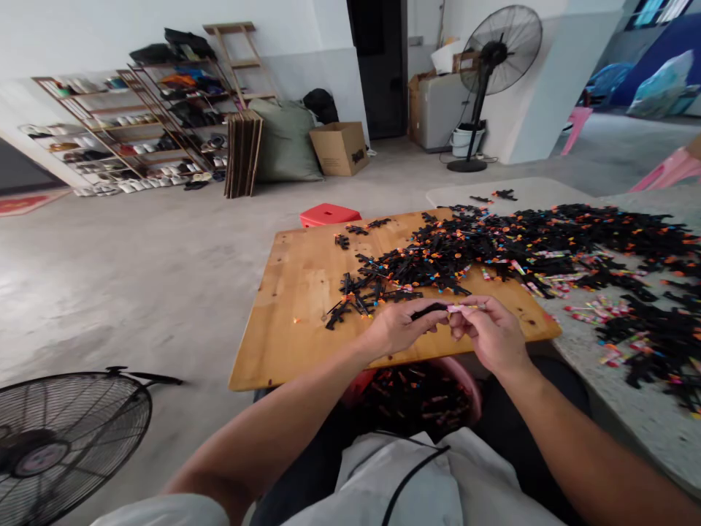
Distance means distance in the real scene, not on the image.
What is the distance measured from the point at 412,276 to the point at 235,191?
270.0 centimetres

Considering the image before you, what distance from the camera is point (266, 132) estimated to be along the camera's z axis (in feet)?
8.702

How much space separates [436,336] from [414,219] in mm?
553

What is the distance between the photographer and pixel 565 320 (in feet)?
1.446

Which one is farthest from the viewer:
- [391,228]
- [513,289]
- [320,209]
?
[320,209]

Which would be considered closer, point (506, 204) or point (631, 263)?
point (631, 263)

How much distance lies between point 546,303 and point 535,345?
5.71 inches

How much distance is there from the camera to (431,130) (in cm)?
287.3

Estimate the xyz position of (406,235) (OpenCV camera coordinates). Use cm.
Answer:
(19.0, -12.5, 76.7)

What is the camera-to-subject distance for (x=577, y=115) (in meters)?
1.963

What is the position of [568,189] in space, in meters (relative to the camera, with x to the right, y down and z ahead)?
(1.013, -0.459, 0.947)

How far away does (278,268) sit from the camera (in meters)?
0.765

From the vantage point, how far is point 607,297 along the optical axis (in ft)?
1.531

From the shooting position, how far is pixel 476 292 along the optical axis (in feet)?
1.774

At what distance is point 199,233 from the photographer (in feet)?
7.040

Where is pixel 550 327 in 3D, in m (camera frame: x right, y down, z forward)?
(0.422, 0.183, 0.429)

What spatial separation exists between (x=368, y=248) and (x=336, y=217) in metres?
0.570

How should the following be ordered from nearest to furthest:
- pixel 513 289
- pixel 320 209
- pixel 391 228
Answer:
1. pixel 513 289
2. pixel 391 228
3. pixel 320 209

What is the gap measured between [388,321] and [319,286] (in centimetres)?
37.4

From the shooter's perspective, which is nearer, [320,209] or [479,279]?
[479,279]

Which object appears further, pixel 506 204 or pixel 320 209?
pixel 320 209

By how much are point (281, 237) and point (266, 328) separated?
465 mm

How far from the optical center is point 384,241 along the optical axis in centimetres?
76.6
